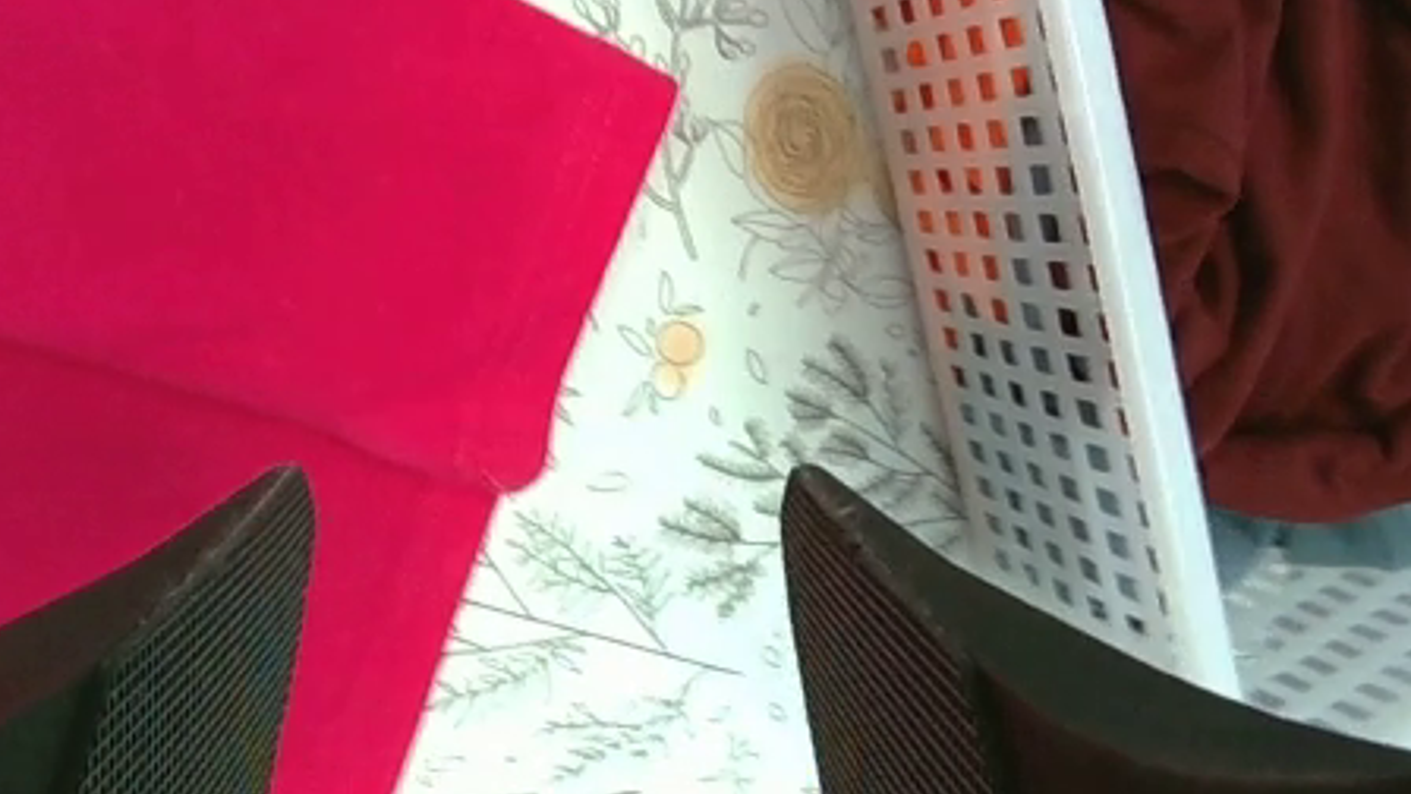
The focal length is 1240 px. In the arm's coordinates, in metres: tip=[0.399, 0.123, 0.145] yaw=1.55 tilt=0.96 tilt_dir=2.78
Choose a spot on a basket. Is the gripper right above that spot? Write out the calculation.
Basket: pixel (1015, 149)
Spot straight below the gripper: (292, 430)
Gap right in the picture ≈ 0.139 m
Gap up in the picture ≈ 0.061 m
Picture right, in the arm's axes = (cos(yaw), sin(yaw)) = (cos(1.55), sin(1.55)) = (0.021, 1.000)
Picture up, in the arm's axes = (-sin(yaw), cos(yaw)) = (-1.000, 0.021)
Move = gap right × picture right + gap up × picture up = 0.139 × (0.021, 1.000) + 0.061 × (-1.000, 0.021) = (-0.058, 0.140) m
Target = tip + move = (0.399, 0.123) + (-0.058, 0.140) = (0.341, 0.263) m
Distance to move = √((-0.058)² + 0.140²) = 0.152 m
Lined up (within 0.02 m)? 0.152 ≥ 0.02, so no
